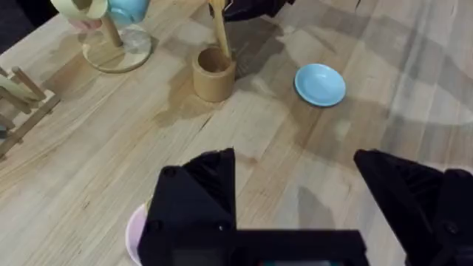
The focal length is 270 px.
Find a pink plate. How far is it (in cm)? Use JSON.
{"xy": [135, 225], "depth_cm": 29.9}
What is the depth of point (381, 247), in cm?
32.1
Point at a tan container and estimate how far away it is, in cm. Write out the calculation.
Position in the image: (214, 62)
Opposite edges: (213, 46), (213, 101)
Apparent size = 101 - 46 = 55 px
Physical size ≈ 7.4 cm
Depth = focal length × physical size / apparent size = 270 × 7.4 / 55 = 36.3 cm
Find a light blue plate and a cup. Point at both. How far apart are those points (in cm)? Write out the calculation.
Light blue plate: pixel (321, 87), depth ≈ 41.8 cm
Cup: pixel (127, 10), depth ≈ 32.7 cm
Gap across the image ≈ 27.6 cm
Depth gap = 41.8 - 32.7 = 9.1 cm
Straight-line distance = √(gap across the image² + depth gap²) = √(27.6² + 9.1²) = 29.1 cm
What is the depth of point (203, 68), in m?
0.38
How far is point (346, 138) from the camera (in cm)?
38.5
